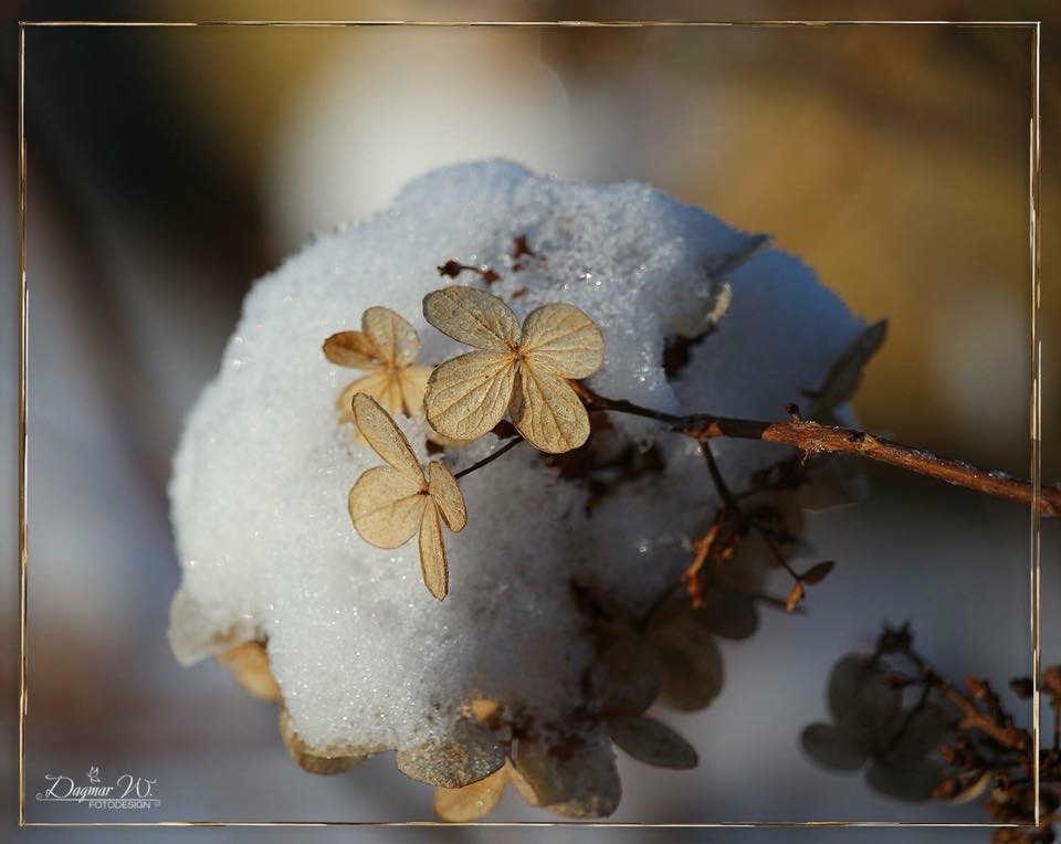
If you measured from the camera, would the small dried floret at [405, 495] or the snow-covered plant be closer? The small dried floret.
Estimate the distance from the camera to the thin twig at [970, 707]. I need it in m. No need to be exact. 0.22 meters.
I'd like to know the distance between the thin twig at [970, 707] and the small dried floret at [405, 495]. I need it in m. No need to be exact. 0.10 meters.
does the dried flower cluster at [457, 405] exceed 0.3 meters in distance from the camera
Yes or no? No.
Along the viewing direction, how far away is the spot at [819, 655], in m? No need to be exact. 0.25 meters.
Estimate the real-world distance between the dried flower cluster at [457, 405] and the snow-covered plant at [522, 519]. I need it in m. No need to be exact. 0.04 meters.
